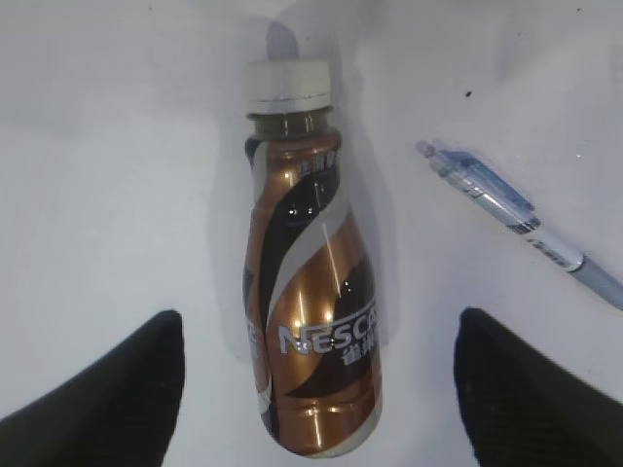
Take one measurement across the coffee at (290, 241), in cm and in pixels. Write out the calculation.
Physical span ≈ 4.5 cm
Endpoints: (247, 245), (360, 236)
Span in the image = √((360 - 247)² + (245 - 236)²) = 113 px
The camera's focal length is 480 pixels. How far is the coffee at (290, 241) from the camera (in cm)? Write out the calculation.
Depth = focal length · physical span / span in the image = 480 · 4.5 / 113 = 19.1 cm
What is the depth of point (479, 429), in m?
0.106
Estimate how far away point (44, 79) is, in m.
0.198
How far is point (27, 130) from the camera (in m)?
0.205
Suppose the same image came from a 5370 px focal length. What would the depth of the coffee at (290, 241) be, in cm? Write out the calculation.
Depth = focal length · physical span / span in the image = 5370 · 4.5 / 113 = 213.8 cm
